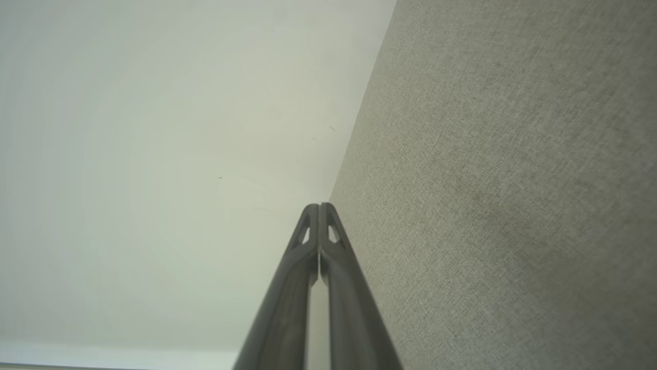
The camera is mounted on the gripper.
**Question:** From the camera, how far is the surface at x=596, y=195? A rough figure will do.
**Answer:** ~105 mm

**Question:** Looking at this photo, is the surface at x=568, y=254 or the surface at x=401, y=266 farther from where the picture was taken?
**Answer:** The surface at x=401, y=266

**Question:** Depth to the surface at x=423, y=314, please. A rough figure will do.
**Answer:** ~190 mm

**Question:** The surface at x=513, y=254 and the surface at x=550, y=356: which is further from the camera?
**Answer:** The surface at x=513, y=254

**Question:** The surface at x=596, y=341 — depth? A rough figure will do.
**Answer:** ~97 mm

